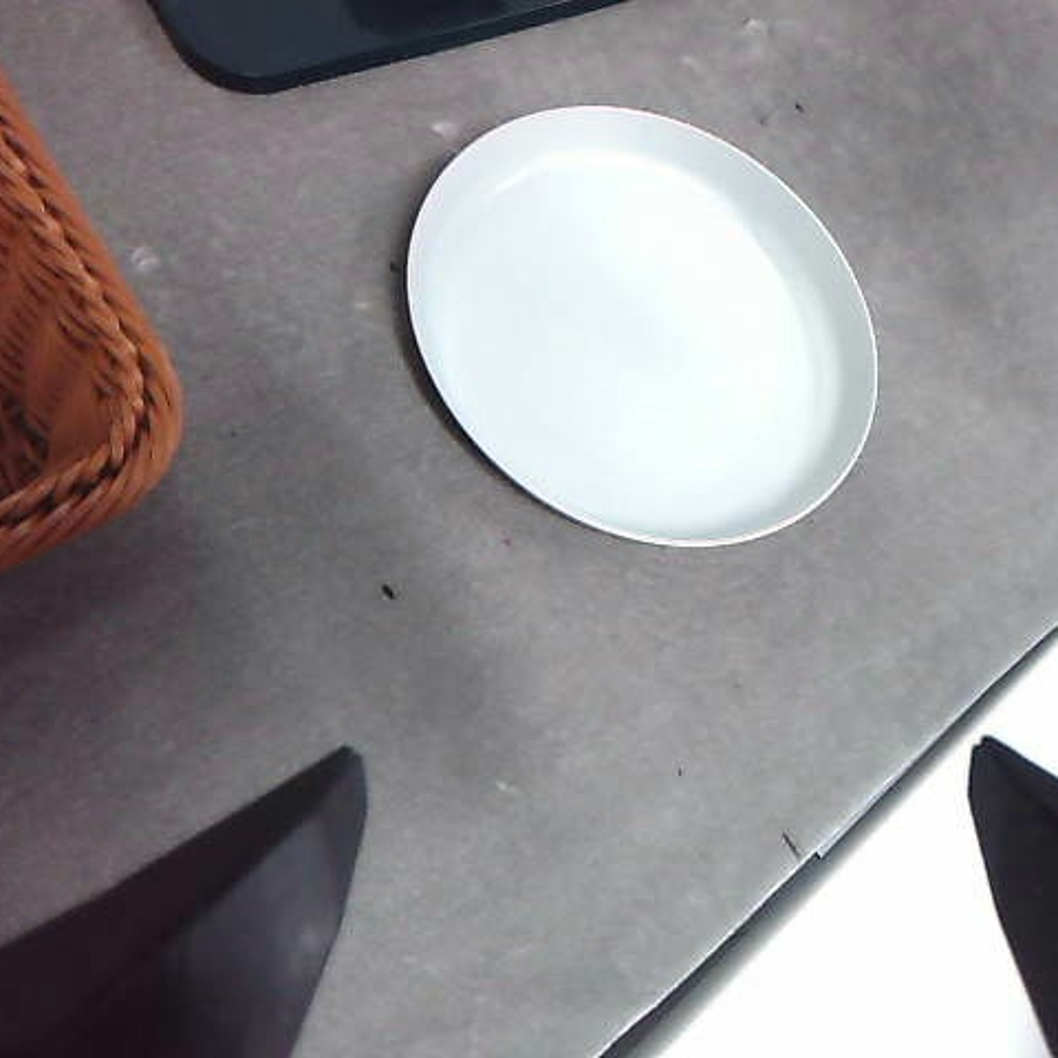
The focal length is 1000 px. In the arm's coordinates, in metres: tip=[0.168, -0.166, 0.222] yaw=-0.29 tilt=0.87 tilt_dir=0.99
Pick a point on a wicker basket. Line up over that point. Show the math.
Wicker basket: at (65, 386)
Spot straight below the gripper: (458, 924)
Gap right in the image: about -0.125 m
Gap up in the image: about 0.129 m
Image right, in the arm's axes = (cos(yaw), sin(yaw)) = (cos(-0.29), sin(-0.29)) = (0.958, -0.286)
Image up, in the arm's axes = (-sin(yaw), cos(yaw)) = (0.286, 0.958)
Move = gap right * image right + gap up * image up = -0.125 * (0.958, -0.286) + 0.129 * (0.286, 0.958) = (-0.083, 0.159) m
Target = tip + move = (0.168, -0.166) + (-0.083, 0.159) = (0.085, -0.007) m
Length of the move = sqrt((-0.083)^2 + 0.159^2) = 0.179 m
Lined up before moving (within 0.02 m)? 0.179 >= 0.02, so no
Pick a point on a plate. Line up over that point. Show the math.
Plate: at (642, 320)
Spot straight below the gripper: (458, 924)
Gap right in the image: about 0.049 m
Gap up in the image: about 0.221 m
Image right, in the arm's axes = (cos(yaw), sin(yaw)) = (cos(-0.29), sin(-0.29)) = (0.958, -0.286)
Image up, in the arm's axes = (-sin(yaw), cos(yaw)) = (0.286, 0.958)
Move = gap right * image right + gap up * image up = 0.049 * (0.958, -0.286) + 0.221 * (0.286, 0.958) = (0.110, 0.198) m
Target = tip + move = (0.168, -0.166) + (0.110, 0.198) = (0.278, 0.032) m
Length of the move = sqrt(0.110^2 + 0.198^2) = 0.227 m
Lined up before moving (within 0.02 m)? 0.227 >= 0.02, so no
